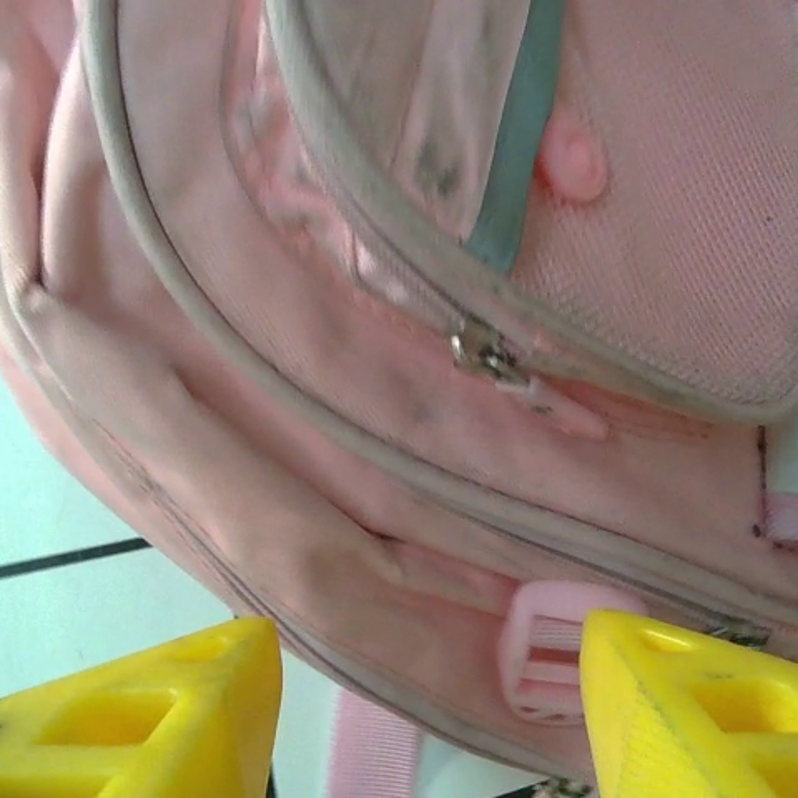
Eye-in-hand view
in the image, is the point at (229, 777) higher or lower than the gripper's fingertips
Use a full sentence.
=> The point at (229, 777) is lower in the image.
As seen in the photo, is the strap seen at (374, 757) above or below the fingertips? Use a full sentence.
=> In the photo, the strap seen at (374, 757) is below the fingertips.
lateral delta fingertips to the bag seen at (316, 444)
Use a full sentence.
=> The left/right displacement of the bag seen at (316, 444) relative to the tool tip is 2.1 cm left.
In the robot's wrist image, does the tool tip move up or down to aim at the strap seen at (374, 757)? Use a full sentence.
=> Seen from the hand camera, aiming at the strap seen at (374, 757) calls for a shift down.
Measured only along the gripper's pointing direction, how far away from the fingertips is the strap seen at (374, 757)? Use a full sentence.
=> The remaining forward travel before the fingers are even with the strap seen at (374, 757) is 5.9 cm.
